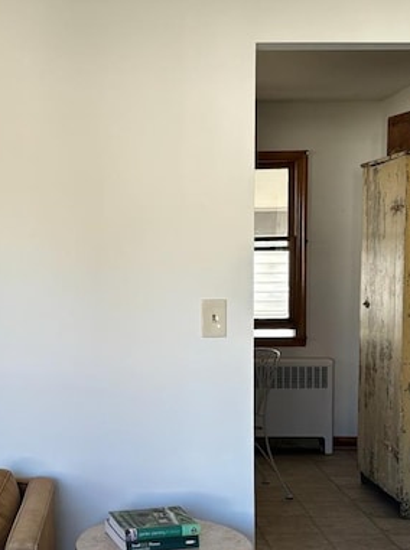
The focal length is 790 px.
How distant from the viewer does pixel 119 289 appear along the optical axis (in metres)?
2.72

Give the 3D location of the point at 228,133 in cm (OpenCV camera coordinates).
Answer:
(7, -48, 276)

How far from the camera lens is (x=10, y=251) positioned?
8.76 ft

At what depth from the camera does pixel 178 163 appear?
2739 mm

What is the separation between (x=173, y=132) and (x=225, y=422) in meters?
1.02

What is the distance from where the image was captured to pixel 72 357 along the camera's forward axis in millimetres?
2701

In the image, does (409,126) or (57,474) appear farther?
(409,126)

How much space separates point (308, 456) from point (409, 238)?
2.12 meters

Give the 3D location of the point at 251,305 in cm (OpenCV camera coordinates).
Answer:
(16, 11, 280)

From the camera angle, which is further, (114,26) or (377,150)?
(377,150)

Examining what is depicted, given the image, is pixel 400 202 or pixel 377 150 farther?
pixel 377 150

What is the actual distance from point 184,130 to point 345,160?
3564 mm

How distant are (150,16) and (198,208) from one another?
67 cm

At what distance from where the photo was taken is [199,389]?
108 inches

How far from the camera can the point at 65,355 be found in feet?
8.85

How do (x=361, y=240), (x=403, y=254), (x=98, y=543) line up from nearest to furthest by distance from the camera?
(x=98, y=543)
(x=403, y=254)
(x=361, y=240)

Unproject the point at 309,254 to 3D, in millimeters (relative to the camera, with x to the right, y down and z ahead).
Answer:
(770, -144, 6105)

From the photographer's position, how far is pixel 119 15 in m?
2.72

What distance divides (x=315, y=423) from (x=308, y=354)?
52 centimetres

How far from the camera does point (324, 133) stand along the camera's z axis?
6089 millimetres

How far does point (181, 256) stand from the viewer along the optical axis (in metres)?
2.74

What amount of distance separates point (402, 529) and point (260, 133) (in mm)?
3039

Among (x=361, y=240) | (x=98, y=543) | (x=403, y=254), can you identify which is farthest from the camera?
(x=361, y=240)
